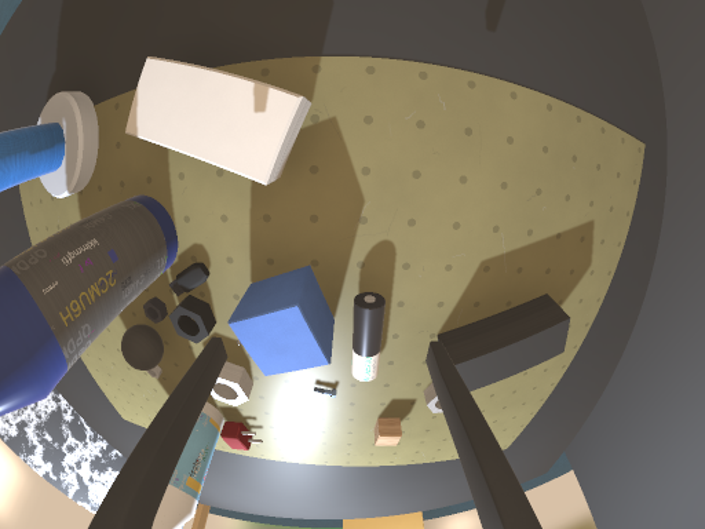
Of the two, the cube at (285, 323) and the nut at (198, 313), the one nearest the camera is the cube.
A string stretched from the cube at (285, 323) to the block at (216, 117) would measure 0.112 meters.
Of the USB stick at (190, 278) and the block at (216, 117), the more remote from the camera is the USB stick.
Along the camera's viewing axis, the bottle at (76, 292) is 0.081 meters out.
